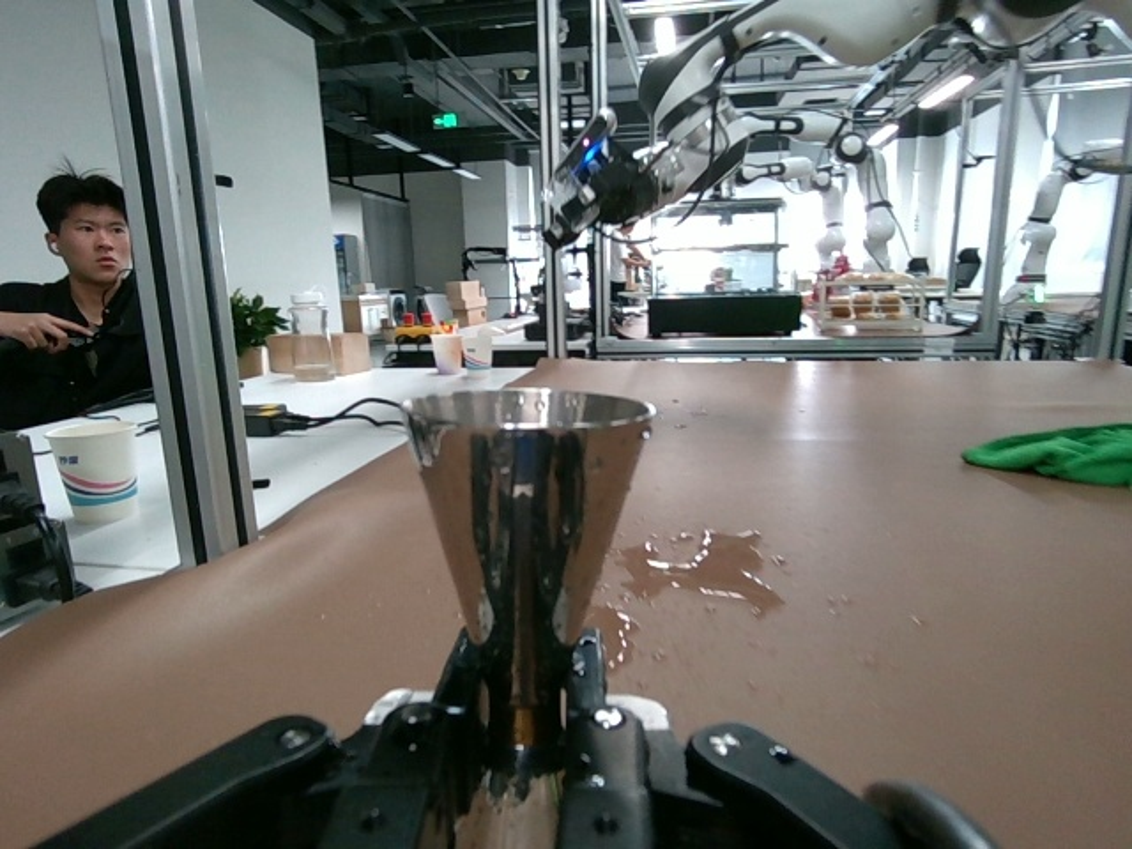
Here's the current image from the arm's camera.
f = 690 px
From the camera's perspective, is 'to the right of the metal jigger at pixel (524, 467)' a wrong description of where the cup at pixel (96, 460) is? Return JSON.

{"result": "yes"}

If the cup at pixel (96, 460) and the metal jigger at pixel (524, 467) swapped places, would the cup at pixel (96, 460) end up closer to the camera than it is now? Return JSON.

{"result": "yes"}

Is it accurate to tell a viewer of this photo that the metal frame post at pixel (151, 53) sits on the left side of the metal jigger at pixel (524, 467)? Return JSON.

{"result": "yes"}

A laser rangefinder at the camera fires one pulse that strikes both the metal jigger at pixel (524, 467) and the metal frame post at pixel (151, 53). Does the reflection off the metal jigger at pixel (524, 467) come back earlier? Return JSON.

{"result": "yes"}

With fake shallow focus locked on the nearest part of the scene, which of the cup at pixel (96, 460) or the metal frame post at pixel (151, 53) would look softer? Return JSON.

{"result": "the cup"}

